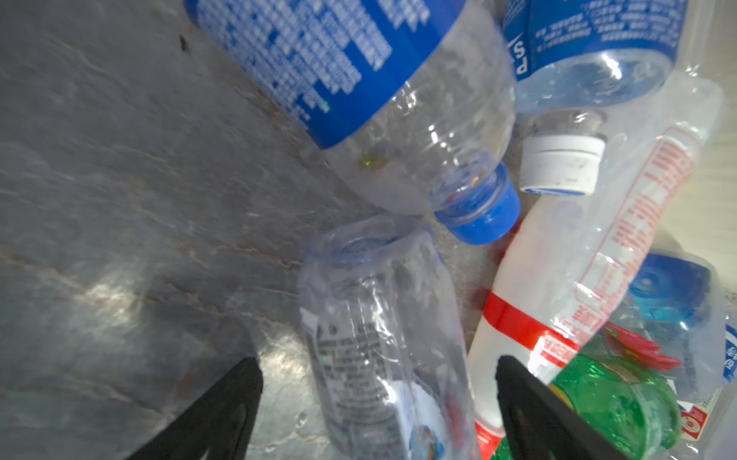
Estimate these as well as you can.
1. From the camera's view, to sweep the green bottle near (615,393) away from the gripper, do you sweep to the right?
yes
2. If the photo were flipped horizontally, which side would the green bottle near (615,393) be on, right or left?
left
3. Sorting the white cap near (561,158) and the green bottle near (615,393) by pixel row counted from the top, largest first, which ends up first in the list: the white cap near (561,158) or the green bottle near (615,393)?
the green bottle
